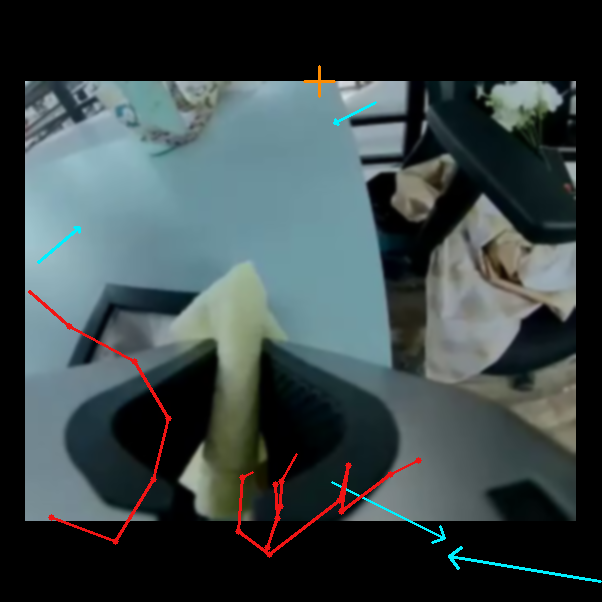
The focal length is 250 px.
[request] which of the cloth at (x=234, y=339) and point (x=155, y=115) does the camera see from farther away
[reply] point (x=155, y=115)
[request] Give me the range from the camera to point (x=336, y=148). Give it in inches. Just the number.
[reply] 8.0
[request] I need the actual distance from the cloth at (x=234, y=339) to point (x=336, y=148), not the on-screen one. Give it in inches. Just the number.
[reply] 7.6
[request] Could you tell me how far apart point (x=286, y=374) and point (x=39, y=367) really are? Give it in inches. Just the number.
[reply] 7.8
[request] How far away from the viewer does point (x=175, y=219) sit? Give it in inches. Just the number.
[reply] 7.4
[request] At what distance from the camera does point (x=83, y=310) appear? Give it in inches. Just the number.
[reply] 6.1
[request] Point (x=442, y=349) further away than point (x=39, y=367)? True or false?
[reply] True.
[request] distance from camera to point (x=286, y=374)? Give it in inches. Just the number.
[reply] 3.6
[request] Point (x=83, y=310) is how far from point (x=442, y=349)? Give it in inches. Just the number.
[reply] 20.6
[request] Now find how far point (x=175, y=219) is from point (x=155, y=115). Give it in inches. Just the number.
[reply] 5.6
